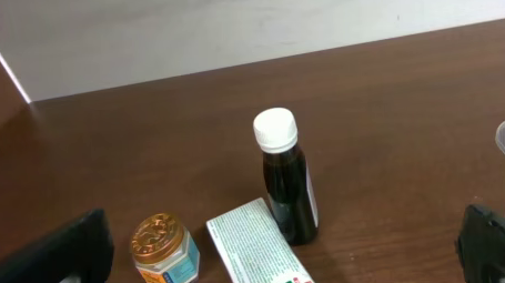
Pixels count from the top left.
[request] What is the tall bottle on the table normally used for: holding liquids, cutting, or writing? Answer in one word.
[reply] Holding
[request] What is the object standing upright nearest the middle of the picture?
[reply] A dark bottle with a white cap
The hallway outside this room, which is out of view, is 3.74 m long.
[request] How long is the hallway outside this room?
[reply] 3.74 m
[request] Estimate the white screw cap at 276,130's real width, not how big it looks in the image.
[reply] Approximately 3.0 cm
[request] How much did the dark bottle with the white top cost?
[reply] I can't tell its price from a photo.
